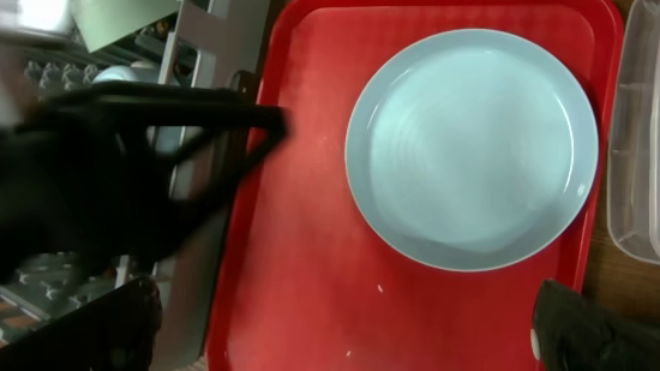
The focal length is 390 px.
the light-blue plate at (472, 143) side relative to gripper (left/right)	right
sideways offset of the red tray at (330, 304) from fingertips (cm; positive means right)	-1.6
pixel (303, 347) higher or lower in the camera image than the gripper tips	lower
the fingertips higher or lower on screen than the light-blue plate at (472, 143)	lower
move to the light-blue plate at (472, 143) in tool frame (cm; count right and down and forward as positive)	[9.7, 4.9, 21.1]
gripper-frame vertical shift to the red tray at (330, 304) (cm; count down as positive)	19.1
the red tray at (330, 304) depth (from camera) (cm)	34.1
